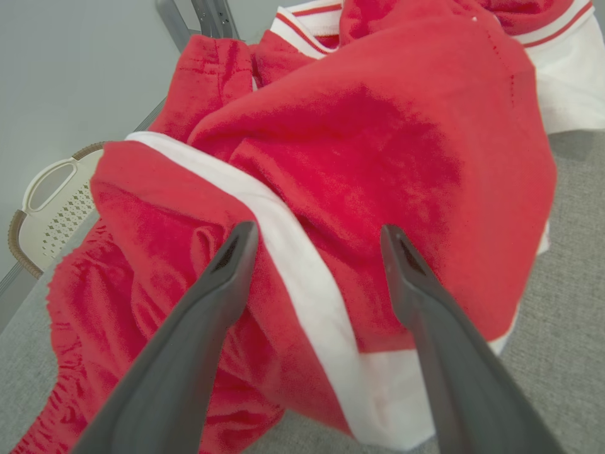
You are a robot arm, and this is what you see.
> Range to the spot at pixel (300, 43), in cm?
about 14.6 cm
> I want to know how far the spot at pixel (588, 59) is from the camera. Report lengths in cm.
about 15.1 cm
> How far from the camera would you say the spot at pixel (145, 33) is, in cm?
about 57.2 cm
